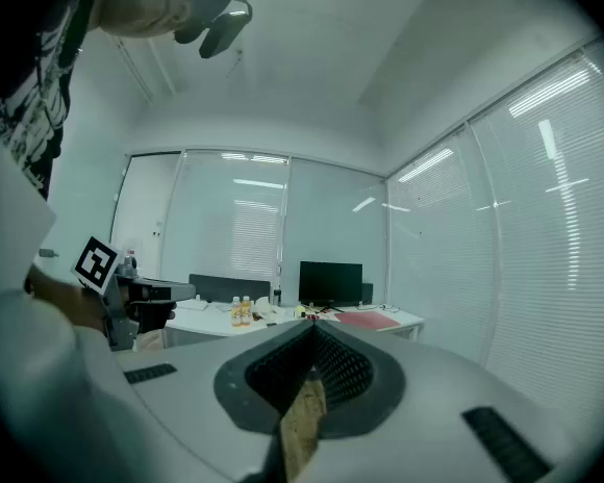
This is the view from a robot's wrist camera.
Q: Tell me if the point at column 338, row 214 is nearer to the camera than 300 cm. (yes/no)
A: yes
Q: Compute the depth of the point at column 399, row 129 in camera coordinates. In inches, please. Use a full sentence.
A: The point at column 399, row 129 appears at a camera distance of 61.1 in.
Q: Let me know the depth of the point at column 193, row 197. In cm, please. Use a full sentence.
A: Seen from the camera, the point at column 193, row 197 lies at a depth of 149.8 cm.
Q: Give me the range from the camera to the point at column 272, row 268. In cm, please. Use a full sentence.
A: The range from the camera to the point at column 272, row 268 is 153.2 cm.
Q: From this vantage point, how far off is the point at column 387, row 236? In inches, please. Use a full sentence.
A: The point at column 387, row 236 has a depth from the camera of 69.1 in.
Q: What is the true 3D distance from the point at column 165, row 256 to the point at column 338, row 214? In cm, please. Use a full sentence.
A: The actual distance between the point at column 165, row 256 and the point at column 338, row 214 is close to 194.0 cm.
